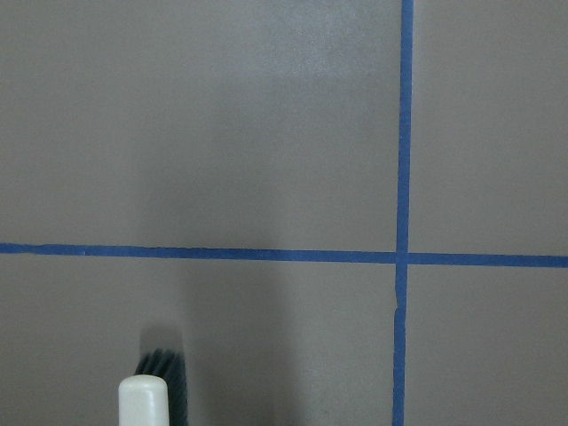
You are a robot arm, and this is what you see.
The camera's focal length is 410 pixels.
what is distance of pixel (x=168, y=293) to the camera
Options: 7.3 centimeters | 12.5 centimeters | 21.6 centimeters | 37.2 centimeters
37.2 centimeters
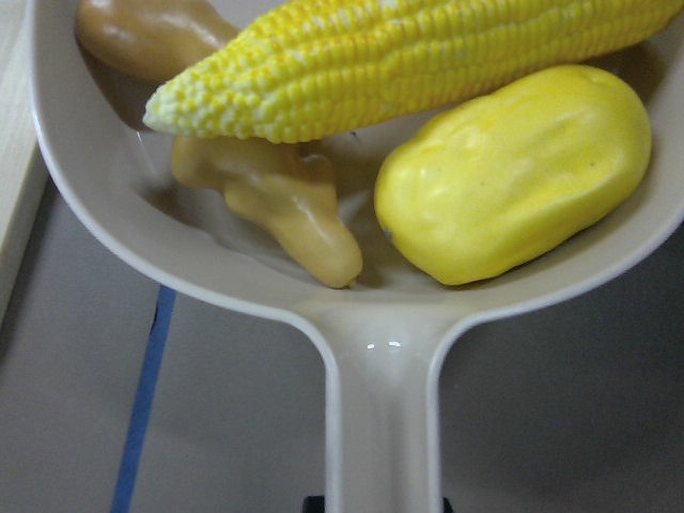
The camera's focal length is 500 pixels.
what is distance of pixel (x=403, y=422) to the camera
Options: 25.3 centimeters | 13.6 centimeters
13.6 centimeters
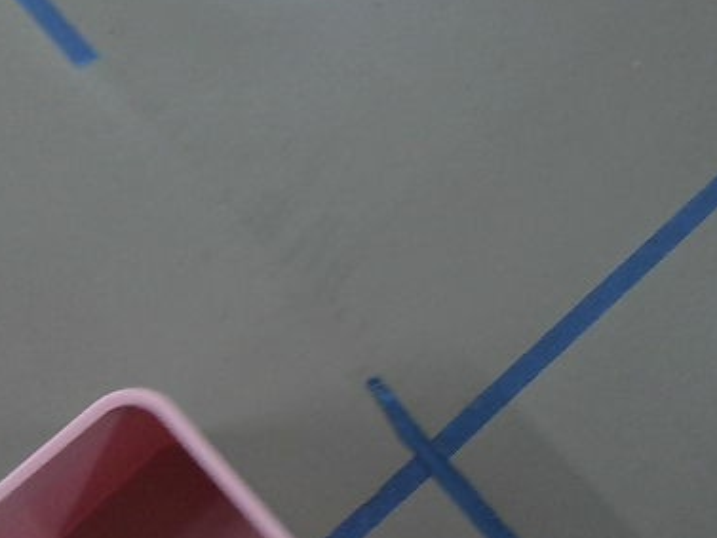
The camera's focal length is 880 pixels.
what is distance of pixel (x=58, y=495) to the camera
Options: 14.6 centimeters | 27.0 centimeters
27.0 centimeters
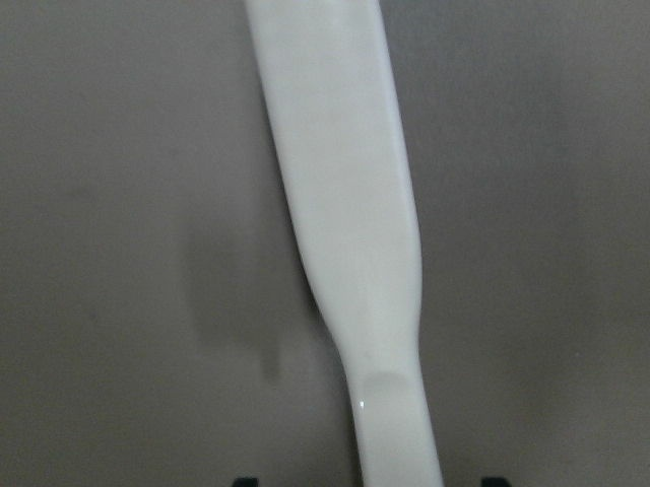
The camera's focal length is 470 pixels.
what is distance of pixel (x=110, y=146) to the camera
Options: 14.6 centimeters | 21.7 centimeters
21.7 centimeters
